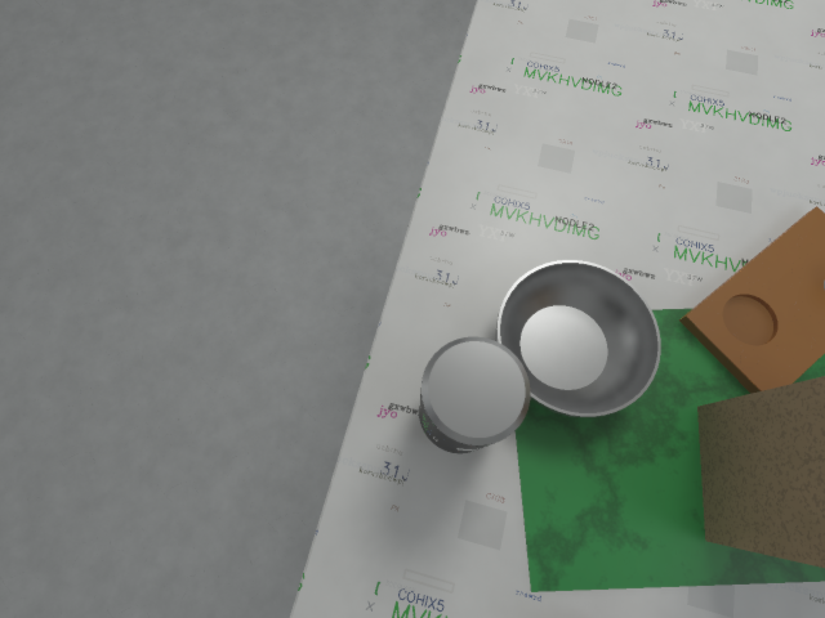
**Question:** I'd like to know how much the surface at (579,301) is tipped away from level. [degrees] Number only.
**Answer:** 33

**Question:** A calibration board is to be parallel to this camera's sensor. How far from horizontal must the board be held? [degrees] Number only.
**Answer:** 19

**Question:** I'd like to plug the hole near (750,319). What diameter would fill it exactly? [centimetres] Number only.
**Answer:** 5

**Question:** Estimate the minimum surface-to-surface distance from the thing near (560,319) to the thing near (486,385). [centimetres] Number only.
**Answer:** 1

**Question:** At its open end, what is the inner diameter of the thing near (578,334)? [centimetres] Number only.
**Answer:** 12

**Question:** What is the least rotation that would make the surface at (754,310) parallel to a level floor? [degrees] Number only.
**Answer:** 0

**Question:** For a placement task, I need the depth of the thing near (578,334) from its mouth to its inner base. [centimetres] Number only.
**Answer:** 4

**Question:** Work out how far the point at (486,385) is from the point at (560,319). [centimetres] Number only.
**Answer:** 17

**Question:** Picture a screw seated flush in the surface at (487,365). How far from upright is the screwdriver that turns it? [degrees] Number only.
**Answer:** 0

